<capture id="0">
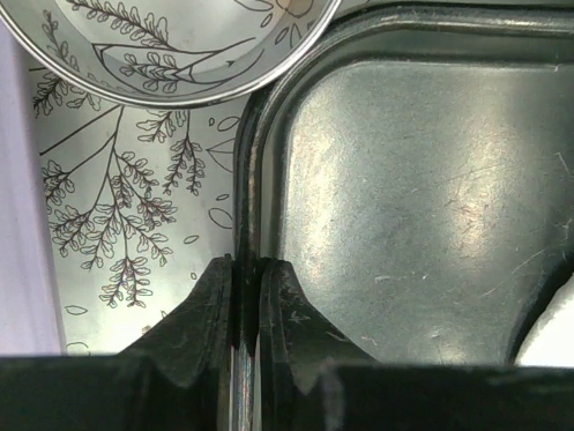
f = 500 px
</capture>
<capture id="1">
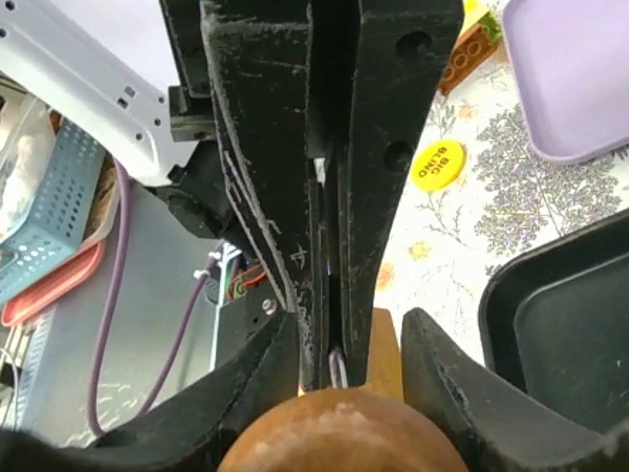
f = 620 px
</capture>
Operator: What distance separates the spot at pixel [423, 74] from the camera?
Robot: about 13.7 centimeters
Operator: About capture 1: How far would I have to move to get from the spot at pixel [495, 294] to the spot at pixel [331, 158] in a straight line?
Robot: about 27.0 centimeters
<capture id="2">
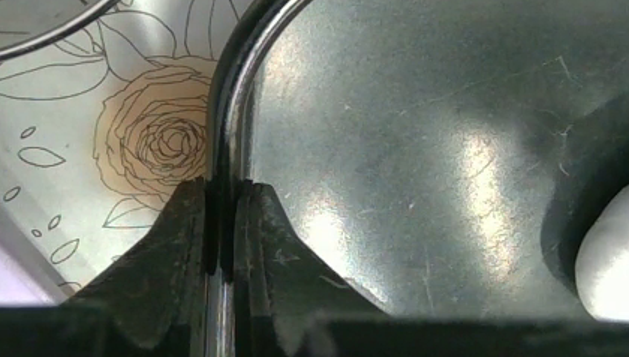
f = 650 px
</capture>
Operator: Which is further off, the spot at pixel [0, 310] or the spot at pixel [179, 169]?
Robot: the spot at pixel [179, 169]
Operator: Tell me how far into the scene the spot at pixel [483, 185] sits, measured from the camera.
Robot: about 19.3 centimeters
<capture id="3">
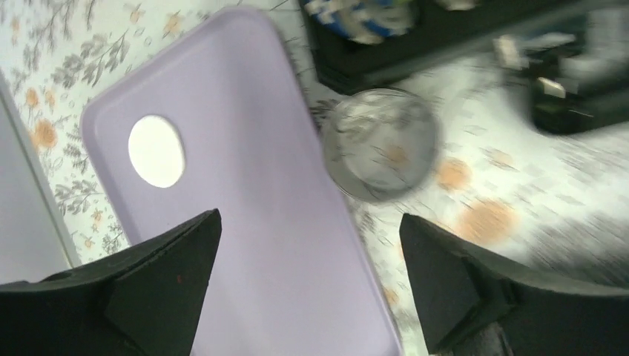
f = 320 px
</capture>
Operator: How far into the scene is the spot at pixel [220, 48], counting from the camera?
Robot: about 24.0 centimeters
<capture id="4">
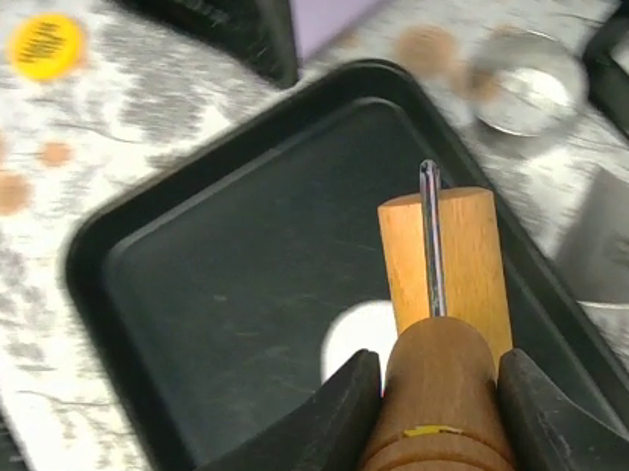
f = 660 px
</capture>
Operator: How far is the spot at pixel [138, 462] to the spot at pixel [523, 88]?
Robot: about 32.1 centimeters
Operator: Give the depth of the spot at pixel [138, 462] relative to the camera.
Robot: about 38.7 centimeters
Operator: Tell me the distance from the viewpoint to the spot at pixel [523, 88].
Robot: about 40.8 centimeters
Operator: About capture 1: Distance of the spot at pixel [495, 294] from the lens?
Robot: about 39.5 centimeters
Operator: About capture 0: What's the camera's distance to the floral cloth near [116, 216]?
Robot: about 14.0 centimeters
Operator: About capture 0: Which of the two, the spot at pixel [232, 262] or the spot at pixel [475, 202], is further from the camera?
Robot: the spot at pixel [475, 202]
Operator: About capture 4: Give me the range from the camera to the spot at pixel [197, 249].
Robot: about 42.3 centimeters
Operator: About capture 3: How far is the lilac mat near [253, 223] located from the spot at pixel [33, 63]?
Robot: about 28.1 centimeters
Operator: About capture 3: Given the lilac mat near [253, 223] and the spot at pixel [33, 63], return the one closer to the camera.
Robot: the lilac mat near [253, 223]
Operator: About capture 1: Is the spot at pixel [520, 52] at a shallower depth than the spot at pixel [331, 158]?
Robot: no
